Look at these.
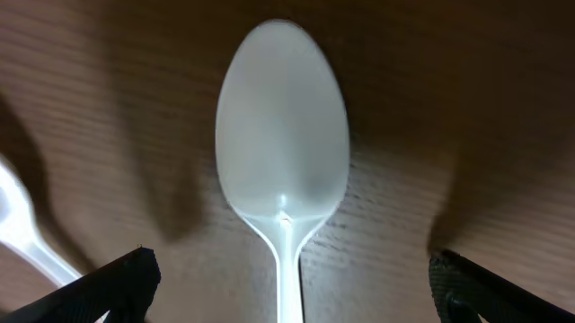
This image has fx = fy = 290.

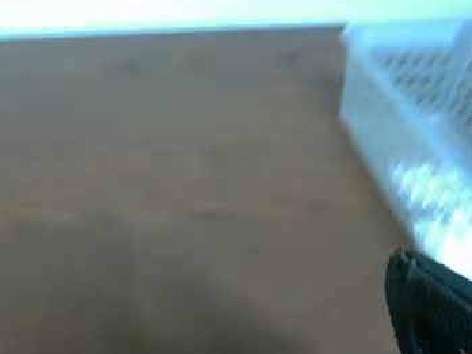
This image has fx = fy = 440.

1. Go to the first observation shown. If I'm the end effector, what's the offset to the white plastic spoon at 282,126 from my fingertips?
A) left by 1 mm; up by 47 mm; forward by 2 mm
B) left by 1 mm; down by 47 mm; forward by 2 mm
A
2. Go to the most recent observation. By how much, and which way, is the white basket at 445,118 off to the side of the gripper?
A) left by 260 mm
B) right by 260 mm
B
